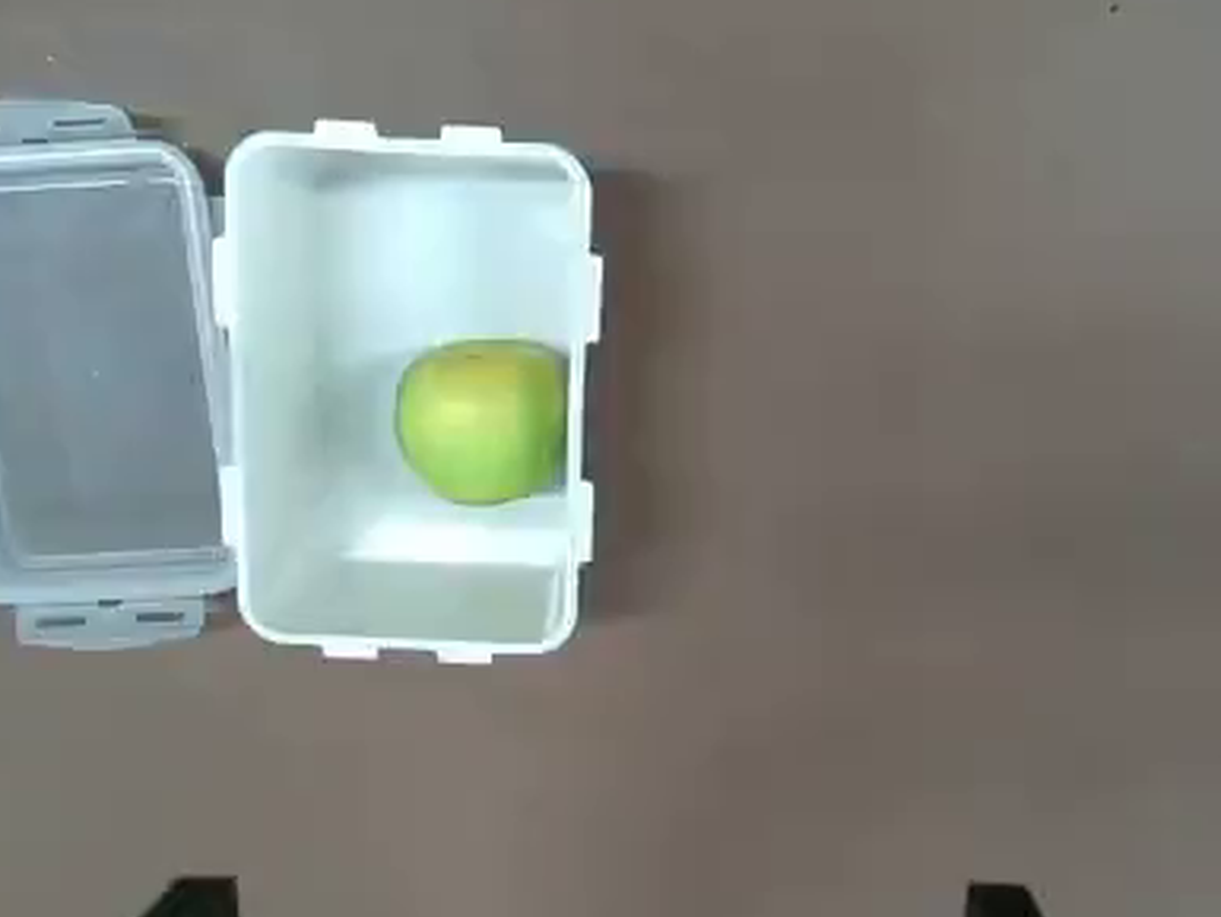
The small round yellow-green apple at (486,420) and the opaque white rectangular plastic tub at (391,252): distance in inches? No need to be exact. About 5in.
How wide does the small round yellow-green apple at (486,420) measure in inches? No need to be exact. About 3in.
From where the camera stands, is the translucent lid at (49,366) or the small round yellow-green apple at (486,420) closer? The small round yellow-green apple.
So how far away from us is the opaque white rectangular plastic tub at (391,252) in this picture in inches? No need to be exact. About 24in.
